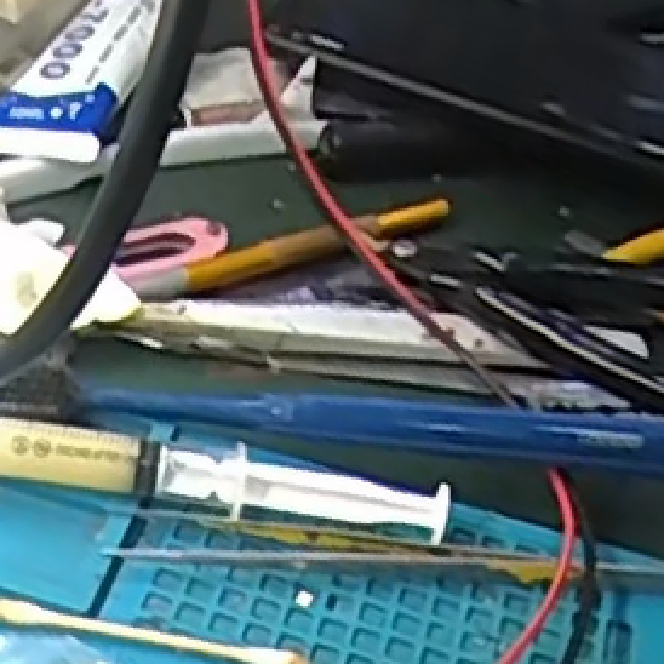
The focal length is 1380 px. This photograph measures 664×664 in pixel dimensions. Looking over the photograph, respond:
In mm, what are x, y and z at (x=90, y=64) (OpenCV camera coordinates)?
(-77, -85, 443)

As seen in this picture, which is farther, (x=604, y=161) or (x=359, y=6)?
(x=359, y=6)

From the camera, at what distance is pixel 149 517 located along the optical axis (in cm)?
32.4

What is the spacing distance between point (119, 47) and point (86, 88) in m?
0.024

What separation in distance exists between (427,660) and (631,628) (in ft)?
0.169

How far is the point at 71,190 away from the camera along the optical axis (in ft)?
1.394

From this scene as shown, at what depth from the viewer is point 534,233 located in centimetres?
46.0

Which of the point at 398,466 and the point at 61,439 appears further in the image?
the point at 398,466

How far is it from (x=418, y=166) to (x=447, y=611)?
188 millimetres

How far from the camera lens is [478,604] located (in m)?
0.326

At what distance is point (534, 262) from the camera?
0.412 m

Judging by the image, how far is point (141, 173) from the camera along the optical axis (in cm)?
15.9

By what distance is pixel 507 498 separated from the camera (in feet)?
1.149

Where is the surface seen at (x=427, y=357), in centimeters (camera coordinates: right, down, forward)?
(2.6, 0.7, 38.6)

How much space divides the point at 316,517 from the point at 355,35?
34.1 cm

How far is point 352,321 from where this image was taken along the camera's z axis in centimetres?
38.3

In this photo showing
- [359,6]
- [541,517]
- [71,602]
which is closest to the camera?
[71,602]

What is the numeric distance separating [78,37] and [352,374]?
0.514ft

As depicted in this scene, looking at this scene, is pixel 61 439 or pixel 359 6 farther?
pixel 359 6

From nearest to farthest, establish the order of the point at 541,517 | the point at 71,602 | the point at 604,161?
the point at 71,602, the point at 541,517, the point at 604,161

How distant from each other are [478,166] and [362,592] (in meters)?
0.187

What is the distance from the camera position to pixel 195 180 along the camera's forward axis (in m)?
0.449

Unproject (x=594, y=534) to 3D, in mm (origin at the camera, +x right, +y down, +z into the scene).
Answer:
(64, 50, 346)
